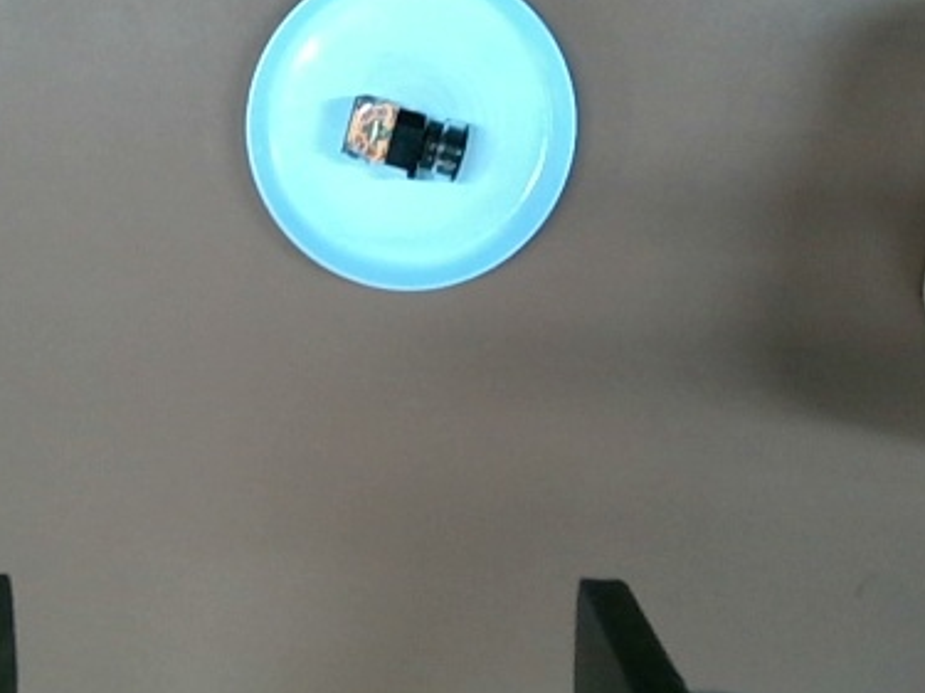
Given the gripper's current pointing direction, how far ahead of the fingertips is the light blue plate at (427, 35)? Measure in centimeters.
Roughly 39.3 centimeters.
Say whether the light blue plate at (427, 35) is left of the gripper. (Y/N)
N.
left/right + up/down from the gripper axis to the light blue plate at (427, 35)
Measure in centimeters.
Right 5.1 centimeters / up 16.1 centimeters.
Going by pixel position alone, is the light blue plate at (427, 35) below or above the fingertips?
Above.
